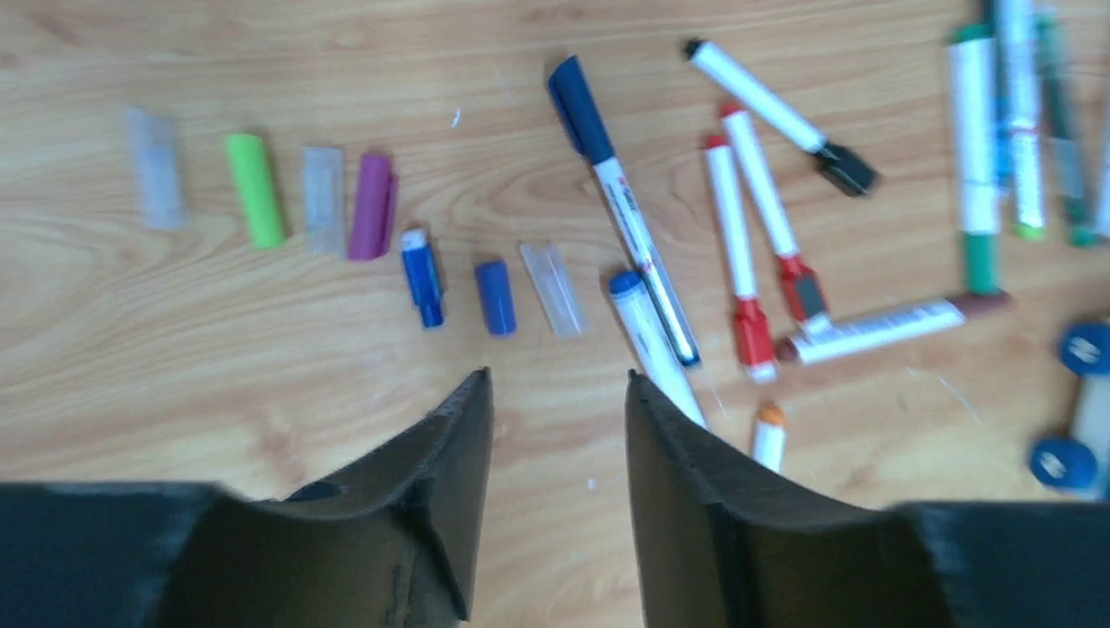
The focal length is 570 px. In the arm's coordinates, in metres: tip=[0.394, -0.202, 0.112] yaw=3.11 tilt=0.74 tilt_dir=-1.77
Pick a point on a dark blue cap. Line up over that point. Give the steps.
Dark blue cap: pixel (568, 88)
Going straight down, the gripper lands at: (525, 320)
Gap right in the picture ≈ 0.016 m
Gap up in the picture ≈ 0.095 m
Picture right, in the arm's axes = (cos(yaw), sin(yaw)) = (cos(3.11), sin(3.11)) = (-1.000, 0.032)
Picture up, in the arm's axes = (-sin(yaw), cos(yaw)) = (-0.032, -1.000)
Move = gap right × picture right + gap up × picture up = 0.016 × (-1.000, 0.032) + 0.095 × (-0.032, -1.000) = (-0.019, -0.094) m
Target = tip + move = (0.394, -0.202) + (-0.019, -0.094) = (0.375, -0.296) m
Length of the move = √((-0.019)² + (-0.094)²) = 0.096 m
Lined up before the move (within 0.02 m)? 0.096 ≥ 0.02, so no
